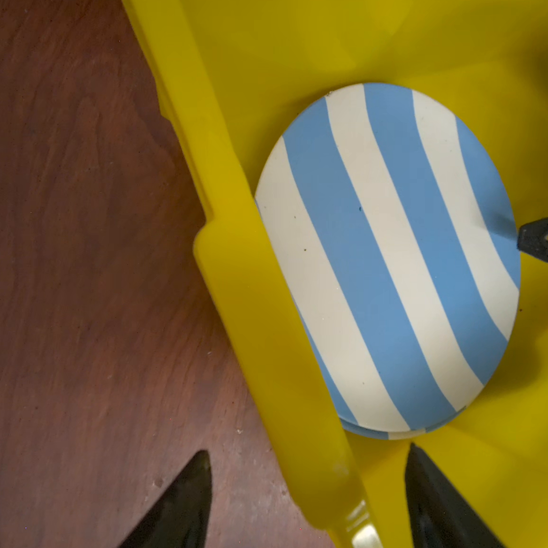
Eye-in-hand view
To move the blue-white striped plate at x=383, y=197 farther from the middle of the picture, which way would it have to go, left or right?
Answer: right
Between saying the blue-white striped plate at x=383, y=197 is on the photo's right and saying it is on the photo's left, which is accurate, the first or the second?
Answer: the first
